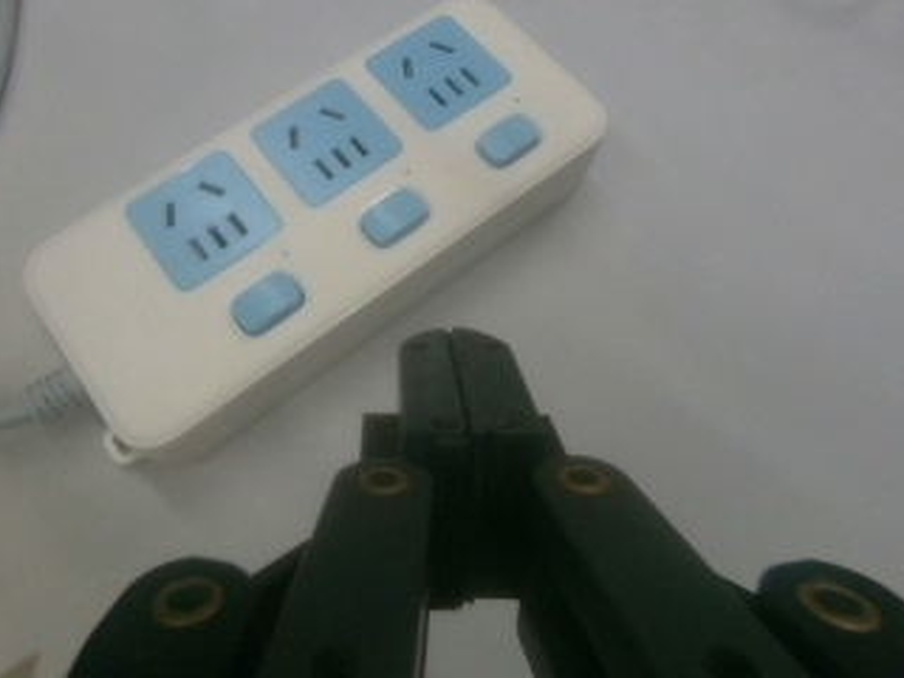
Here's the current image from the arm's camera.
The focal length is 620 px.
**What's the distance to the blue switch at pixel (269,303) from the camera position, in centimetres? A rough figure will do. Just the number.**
16

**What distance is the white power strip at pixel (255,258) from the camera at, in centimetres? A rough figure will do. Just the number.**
17

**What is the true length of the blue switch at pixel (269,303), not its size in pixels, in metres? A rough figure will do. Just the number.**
0.02

